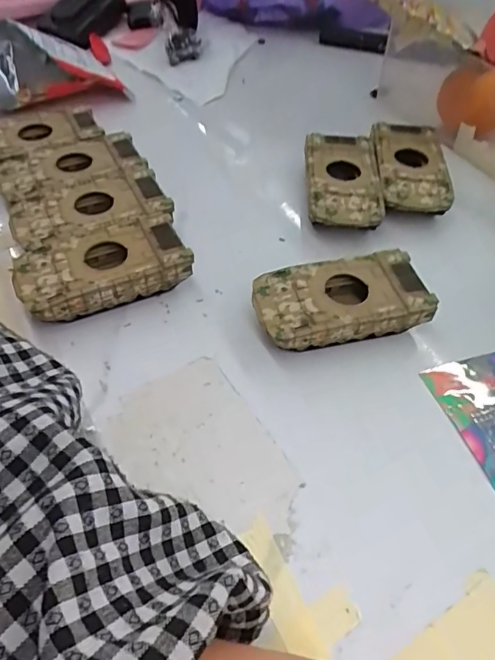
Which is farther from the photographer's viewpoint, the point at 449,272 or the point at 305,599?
the point at 449,272

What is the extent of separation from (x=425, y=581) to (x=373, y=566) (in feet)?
0.071

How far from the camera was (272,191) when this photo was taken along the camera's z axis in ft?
2.330

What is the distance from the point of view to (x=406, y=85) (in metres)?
0.483

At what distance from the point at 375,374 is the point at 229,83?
0.337m

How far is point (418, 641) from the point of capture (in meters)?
0.205

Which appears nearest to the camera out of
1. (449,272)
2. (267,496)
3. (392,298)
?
(267,496)

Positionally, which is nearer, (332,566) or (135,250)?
(332,566)

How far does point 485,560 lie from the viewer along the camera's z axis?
226 mm

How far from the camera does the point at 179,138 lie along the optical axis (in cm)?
55.7

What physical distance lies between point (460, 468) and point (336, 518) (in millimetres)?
66

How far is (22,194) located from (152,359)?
153 millimetres

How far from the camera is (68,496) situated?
0.478 ft

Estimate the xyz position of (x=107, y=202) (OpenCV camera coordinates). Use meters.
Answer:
(-0.091, -0.083, 0.339)

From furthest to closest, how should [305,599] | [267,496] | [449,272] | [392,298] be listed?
1. [449,272]
2. [392,298]
3. [267,496]
4. [305,599]

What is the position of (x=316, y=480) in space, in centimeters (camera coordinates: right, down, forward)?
(3.2, 7.1, 24.6)

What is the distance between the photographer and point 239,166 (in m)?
0.641

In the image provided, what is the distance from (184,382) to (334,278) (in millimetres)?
104

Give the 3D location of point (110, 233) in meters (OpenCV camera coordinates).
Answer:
(-0.083, -0.058, 0.317)

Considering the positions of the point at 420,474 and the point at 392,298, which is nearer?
the point at 420,474

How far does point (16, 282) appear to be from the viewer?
0.293 metres

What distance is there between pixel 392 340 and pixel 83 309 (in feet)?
0.580

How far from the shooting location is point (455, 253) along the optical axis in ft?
1.214
